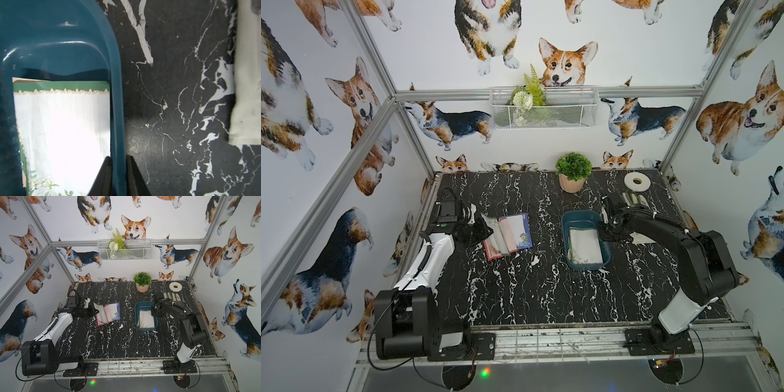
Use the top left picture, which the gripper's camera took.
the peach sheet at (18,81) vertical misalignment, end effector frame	up by 5.1 centimetres
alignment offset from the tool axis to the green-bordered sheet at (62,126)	left by 6.5 centimetres / up by 0.6 centimetres
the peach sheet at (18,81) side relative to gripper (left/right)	left
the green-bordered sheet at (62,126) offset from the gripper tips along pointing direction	3.5 centimetres
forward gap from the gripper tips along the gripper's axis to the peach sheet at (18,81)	5.0 centimetres
